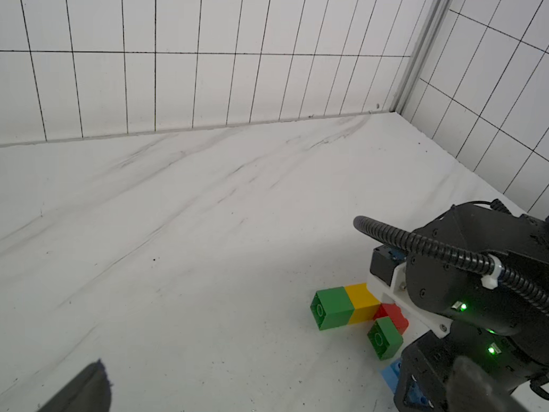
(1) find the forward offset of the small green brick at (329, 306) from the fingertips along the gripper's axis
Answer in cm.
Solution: 24.4
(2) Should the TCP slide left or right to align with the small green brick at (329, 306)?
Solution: right
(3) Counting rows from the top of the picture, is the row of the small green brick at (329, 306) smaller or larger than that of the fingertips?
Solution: smaller
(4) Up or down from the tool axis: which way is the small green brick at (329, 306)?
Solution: down
